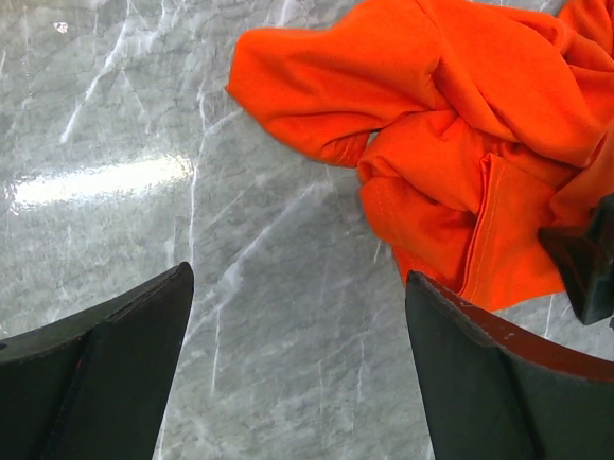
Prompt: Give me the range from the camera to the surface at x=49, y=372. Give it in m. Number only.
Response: 0.071

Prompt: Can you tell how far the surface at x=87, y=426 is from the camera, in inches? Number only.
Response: 3.3

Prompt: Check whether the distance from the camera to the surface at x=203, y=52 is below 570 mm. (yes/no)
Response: Yes.

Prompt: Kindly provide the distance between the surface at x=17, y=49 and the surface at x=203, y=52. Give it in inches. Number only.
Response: 4.1

